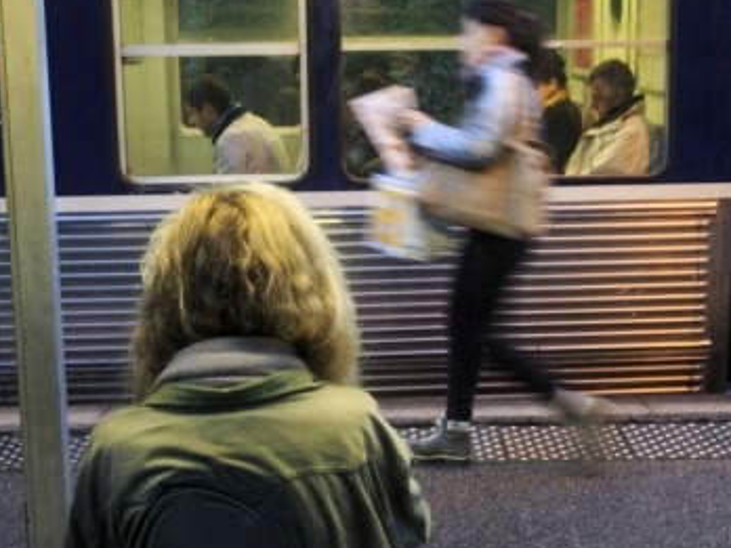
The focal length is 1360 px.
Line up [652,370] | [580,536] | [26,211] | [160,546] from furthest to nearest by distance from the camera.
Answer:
[652,370]
[580,536]
[26,211]
[160,546]

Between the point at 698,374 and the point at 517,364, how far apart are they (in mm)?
876

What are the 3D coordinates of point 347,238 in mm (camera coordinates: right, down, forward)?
(-65, -132, 5070)

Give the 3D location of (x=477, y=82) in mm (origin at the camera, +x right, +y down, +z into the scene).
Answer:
(367, -622, 4455)

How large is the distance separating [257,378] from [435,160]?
252cm

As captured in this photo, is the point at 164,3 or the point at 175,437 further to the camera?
the point at 164,3

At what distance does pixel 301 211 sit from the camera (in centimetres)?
230

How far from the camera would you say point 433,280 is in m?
5.01

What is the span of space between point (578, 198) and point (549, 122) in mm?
382

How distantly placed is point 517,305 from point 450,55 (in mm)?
942

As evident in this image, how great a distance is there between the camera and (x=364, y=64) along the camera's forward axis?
4906 mm

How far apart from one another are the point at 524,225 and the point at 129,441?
2672 millimetres

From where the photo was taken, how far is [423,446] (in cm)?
486

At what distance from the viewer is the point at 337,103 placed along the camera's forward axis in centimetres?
497

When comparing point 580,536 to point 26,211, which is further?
point 580,536

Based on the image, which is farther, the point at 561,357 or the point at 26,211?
the point at 561,357

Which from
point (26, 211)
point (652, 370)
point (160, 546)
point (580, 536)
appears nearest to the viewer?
point (160, 546)

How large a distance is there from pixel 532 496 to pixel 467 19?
1637 mm

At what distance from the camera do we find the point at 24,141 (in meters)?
3.25

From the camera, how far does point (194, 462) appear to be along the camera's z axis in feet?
6.58

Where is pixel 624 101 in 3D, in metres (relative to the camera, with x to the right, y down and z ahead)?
(0.95, -0.63, 4.98)

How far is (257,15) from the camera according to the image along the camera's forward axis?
489cm

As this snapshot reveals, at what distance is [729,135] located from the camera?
5063 millimetres
